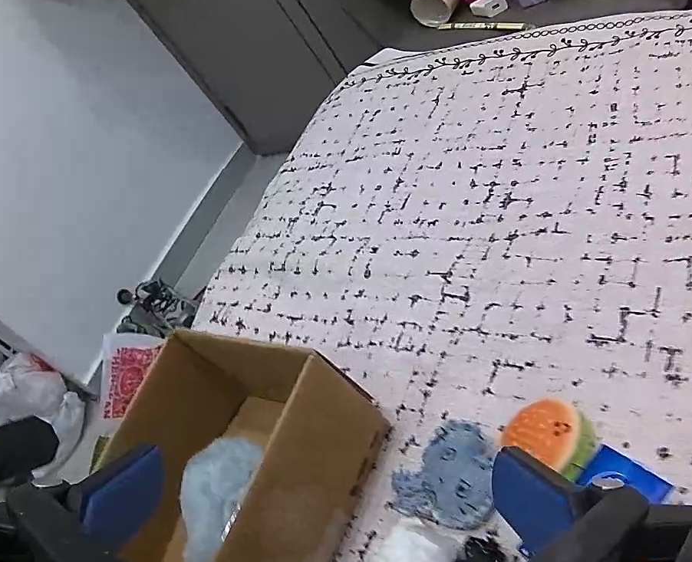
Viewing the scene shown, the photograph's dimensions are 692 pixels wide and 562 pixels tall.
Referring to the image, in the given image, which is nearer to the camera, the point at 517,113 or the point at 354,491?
the point at 354,491

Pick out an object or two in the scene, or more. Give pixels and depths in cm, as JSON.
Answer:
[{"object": "watermelon plush", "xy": [548, 433], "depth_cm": 27.0}]

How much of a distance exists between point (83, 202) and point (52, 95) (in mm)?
299

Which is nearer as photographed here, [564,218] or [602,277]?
[602,277]

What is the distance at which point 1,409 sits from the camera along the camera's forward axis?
1262 mm

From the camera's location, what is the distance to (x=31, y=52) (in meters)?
1.219

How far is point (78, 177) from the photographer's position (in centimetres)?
135.7

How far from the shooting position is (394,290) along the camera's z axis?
440mm

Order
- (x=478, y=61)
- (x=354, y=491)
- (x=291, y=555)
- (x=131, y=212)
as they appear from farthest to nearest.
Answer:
1. (x=131, y=212)
2. (x=478, y=61)
3. (x=354, y=491)
4. (x=291, y=555)

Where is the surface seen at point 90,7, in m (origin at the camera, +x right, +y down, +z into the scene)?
(-0.690, -0.762, 1.331)

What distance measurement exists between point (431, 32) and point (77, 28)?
1044mm

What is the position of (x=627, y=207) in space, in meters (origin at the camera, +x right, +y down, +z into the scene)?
(0.199, -0.054, 0.368)

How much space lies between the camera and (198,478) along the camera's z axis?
1.059 feet

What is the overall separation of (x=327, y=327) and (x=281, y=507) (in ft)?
0.631

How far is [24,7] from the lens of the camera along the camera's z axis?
3.879ft

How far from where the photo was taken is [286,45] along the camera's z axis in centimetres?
139.2

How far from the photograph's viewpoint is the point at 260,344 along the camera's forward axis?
0.344m

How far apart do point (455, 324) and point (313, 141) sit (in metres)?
0.354
